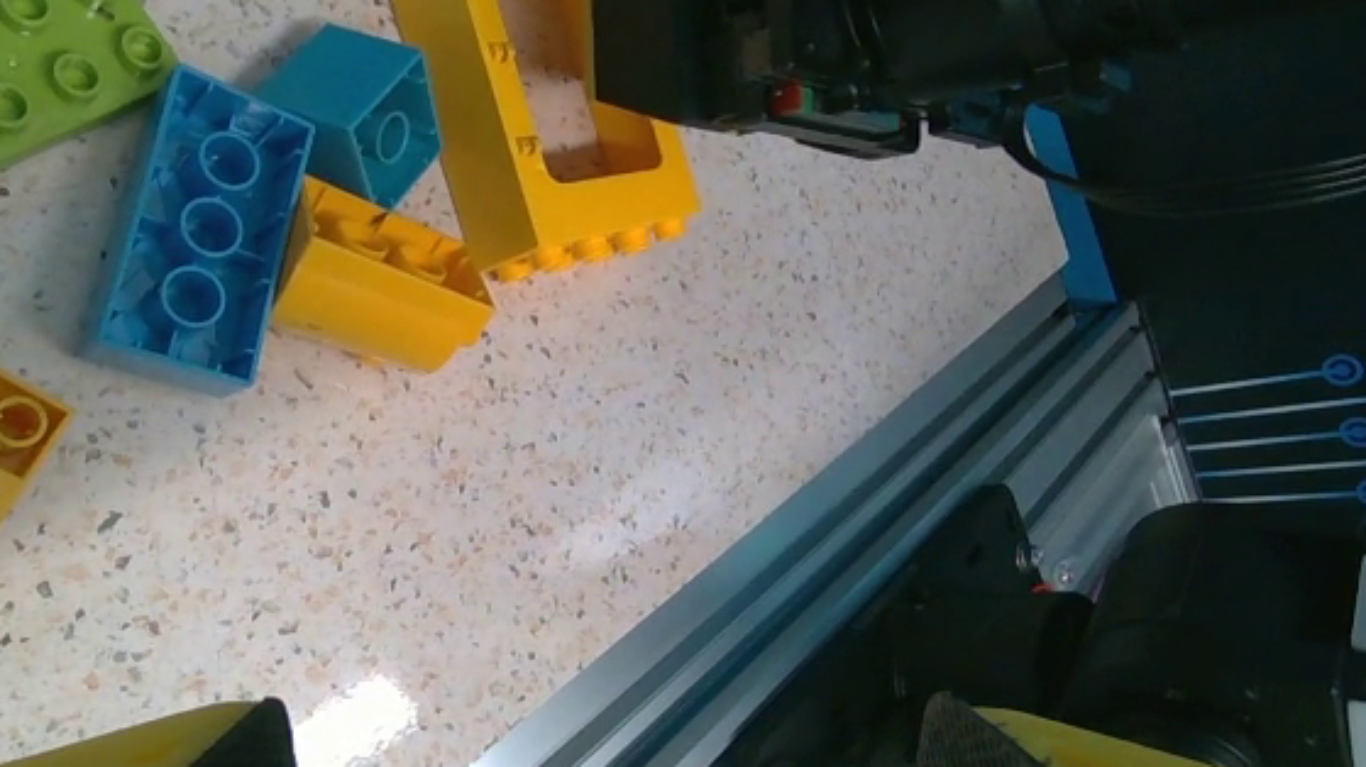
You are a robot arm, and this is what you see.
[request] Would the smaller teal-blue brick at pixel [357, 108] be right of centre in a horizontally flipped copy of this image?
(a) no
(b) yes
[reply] b
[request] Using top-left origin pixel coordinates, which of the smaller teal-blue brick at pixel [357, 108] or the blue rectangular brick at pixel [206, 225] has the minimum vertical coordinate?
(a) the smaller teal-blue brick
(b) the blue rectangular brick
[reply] a
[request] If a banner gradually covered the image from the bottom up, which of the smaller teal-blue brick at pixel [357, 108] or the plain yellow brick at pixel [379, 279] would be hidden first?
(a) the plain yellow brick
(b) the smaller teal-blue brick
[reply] a
